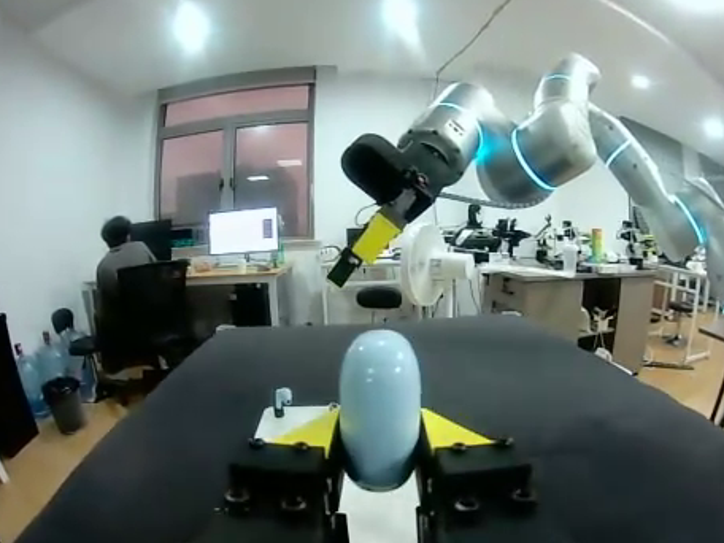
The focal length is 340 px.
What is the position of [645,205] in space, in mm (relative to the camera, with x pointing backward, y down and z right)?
(-480, -141, 562)

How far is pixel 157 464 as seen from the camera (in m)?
0.227

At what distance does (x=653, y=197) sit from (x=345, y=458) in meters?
0.708

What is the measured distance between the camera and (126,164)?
2.425 m

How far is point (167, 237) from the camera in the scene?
238.5 cm

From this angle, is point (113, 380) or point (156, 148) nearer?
point (113, 380)

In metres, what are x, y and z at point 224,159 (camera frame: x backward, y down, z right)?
(-2.797, -1.044, -1.278)

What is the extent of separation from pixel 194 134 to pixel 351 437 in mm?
3429

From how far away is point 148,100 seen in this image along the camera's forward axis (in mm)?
2581

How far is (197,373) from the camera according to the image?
44.3 centimetres

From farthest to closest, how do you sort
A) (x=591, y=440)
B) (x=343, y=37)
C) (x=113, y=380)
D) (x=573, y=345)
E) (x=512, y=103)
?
(x=512, y=103)
(x=343, y=37)
(x=113, y=380)
(x=573, y=345)
(x=591, y=440)

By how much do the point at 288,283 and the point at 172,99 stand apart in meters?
2.219

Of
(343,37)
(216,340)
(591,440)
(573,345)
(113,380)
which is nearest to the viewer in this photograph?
(591,440)

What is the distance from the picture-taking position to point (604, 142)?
50.6 centimetres

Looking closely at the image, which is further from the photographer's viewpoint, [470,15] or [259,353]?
[470,15]

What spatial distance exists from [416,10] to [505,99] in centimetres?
124.5

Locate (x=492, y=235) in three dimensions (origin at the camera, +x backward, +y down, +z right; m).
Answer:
(-1.775, -0.207, 0.735)

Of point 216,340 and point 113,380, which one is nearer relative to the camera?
point 216,340

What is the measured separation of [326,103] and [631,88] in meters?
2.970

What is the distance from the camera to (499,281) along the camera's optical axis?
1.708 metres

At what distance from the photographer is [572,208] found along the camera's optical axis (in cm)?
274.9

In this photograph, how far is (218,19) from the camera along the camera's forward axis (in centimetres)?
166.8

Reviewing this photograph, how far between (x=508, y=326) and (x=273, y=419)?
0.508 metres
